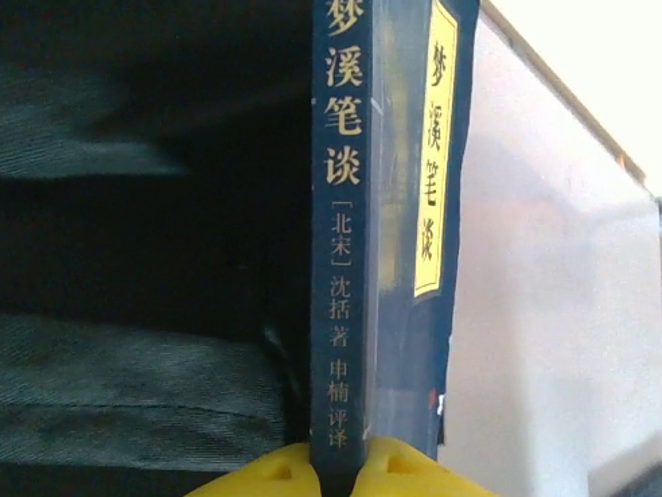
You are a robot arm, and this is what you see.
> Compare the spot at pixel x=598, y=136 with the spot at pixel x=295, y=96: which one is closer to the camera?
spot at pixel x=295, y=96
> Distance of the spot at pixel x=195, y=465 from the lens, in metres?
0.162
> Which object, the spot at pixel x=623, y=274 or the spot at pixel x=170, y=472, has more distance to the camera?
spot at pixel x=623, y=274
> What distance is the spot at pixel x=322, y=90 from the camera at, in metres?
0.074
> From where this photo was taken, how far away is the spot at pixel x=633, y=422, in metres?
0.525
